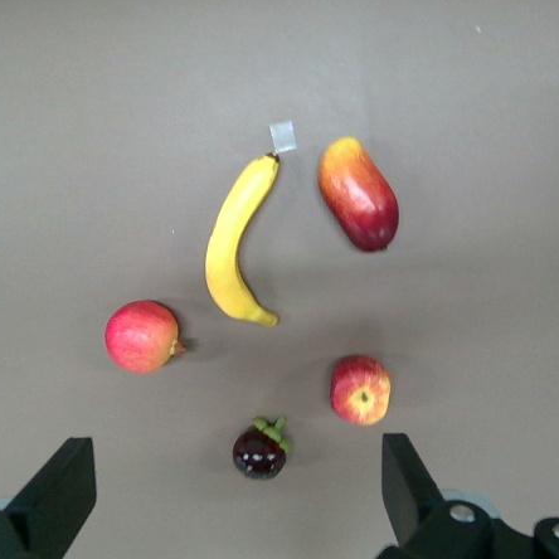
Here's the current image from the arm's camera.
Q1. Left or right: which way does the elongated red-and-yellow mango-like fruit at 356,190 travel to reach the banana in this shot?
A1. left

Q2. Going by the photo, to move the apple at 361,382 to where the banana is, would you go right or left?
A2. left

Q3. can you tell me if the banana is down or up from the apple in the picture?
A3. up

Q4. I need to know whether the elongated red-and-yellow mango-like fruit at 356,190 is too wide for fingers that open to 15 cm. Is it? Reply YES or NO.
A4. NO

